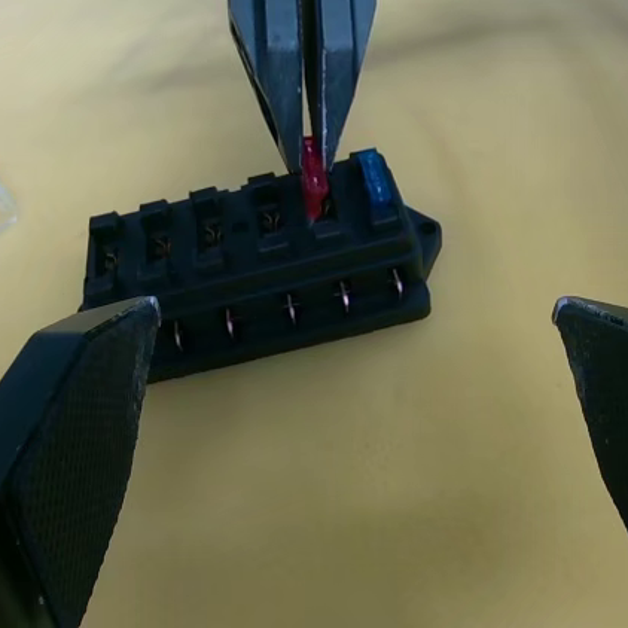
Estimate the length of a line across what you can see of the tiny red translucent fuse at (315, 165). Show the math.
Physical size ≈ 2.1 cm
Edge pixels: (315, 137), (315, 219)
Size in pixels = 219 − 137 = 82 px
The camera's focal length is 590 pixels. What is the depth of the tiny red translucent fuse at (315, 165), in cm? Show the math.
Depth = focal length × physical size / size in pixels = 590 × 2.1 / 82 = 15.1 cm
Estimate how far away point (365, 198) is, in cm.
15.0
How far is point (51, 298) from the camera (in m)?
0.189
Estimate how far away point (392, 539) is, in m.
0.129
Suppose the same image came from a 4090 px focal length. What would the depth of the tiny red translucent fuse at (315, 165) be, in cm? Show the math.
Depth = focal length × physical size / size in pixels = 4090 × 2.1 / 82 = 104.7 cm
